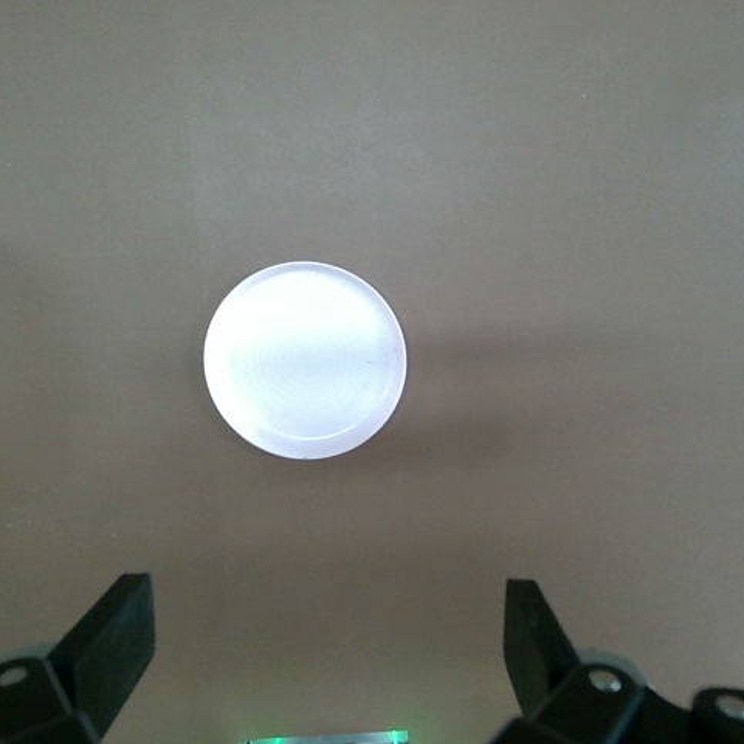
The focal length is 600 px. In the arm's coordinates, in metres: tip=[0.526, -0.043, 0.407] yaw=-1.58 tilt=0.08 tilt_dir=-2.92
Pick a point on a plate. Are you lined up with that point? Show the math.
Plate: at (303, 357)
Spot straight below the gripper: (350, 354)
Gap right in the picture ≈ -0.044 m
Gap up in the picture ≈ -0.002 m
Picture right, in the arm's axes = (cos(yaw), sin(yaw)) = (cos(-1.58), sin(-1.58)) = (-0.009, -1.000)
Picture up, in the arm's axes = (-sin(yaw), cos(yaw)) = (1.000, -0.009)
Move = gap right · picture right + gap up · picture up = -0.044 · (-0.009, -1.000) + (-0.002) · (1.000, -0.009) = (-0.002, 0.044) m
New position = tip + move = (0.526, -0.043) + (-0.002, 0.044) = (0.524, 0.001) m
Length of the move = √((-0.002)² + 0.044²) = 0.044 m
Lined up (within 0.02 m)? 0.044 ≥ 0.02, so no
